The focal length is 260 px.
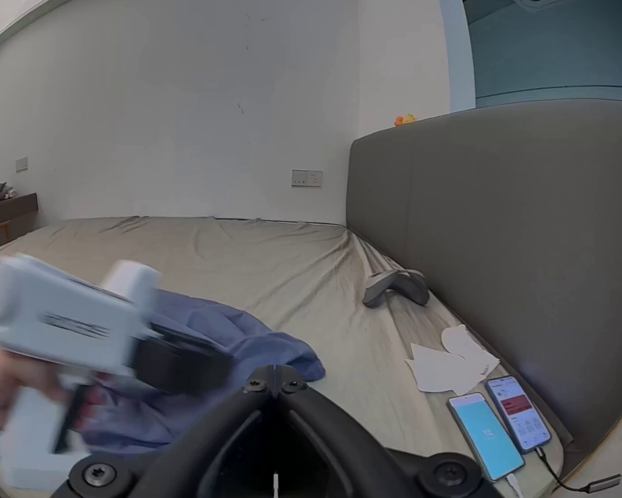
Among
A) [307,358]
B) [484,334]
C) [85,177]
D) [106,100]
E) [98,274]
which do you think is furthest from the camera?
[85,177]

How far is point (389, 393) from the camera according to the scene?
33.9cm

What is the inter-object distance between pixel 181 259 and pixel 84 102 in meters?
1.435

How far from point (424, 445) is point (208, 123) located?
1571 millimetres

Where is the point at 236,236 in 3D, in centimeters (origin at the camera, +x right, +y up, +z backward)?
(-32.4, 5.5, -107.6)

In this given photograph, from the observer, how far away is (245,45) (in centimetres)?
114.4

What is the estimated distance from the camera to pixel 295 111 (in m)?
1.318

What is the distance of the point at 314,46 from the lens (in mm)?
1206

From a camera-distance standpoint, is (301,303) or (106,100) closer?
(301,303)

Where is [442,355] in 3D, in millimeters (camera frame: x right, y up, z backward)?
(257, -196, -425)

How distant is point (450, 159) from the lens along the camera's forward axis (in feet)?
1.865

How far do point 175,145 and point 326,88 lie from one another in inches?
36.74

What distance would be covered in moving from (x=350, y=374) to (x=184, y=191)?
137.2cm

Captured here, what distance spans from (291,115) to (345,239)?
2.515 feet

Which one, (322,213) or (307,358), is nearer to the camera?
(307,358)

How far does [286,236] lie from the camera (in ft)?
3.719

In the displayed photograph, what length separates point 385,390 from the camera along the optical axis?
0.344 metres

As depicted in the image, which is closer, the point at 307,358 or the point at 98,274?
the point at 307,358

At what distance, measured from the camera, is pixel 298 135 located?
4.469 feet

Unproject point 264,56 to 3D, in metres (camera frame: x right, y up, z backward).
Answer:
(-0.227, 1.111, -1.186)

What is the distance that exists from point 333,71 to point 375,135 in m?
0.605

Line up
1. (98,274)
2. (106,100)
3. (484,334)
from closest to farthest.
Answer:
(484,334) < (98,274) < (106,100)

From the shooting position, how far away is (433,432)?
267mm
